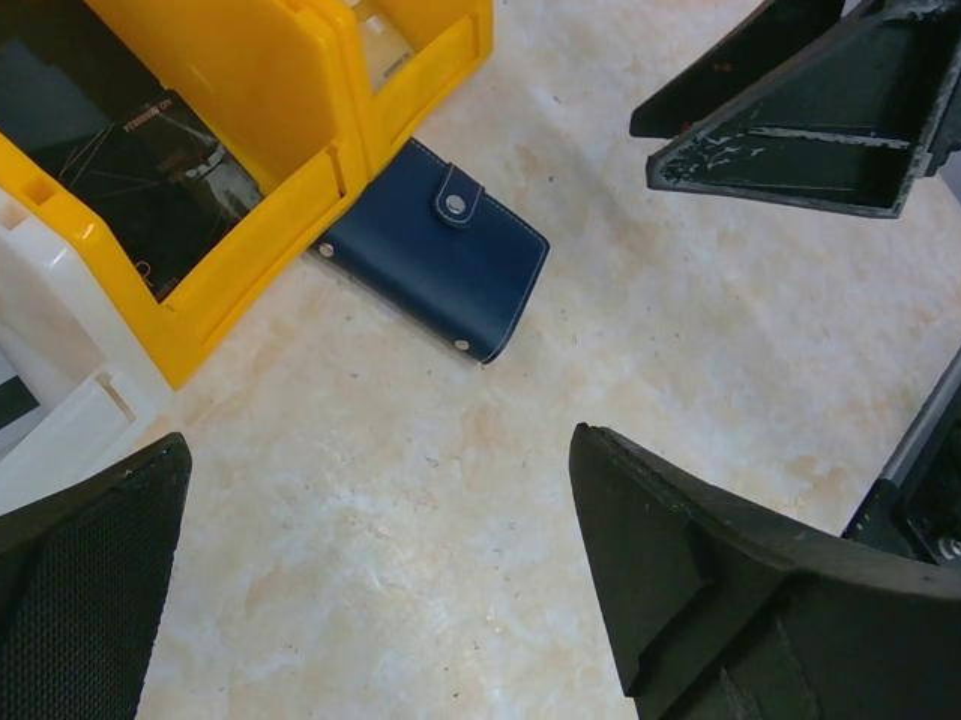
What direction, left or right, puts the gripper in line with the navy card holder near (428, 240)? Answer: Right.
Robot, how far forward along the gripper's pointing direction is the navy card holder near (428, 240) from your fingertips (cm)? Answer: 14.4cm.
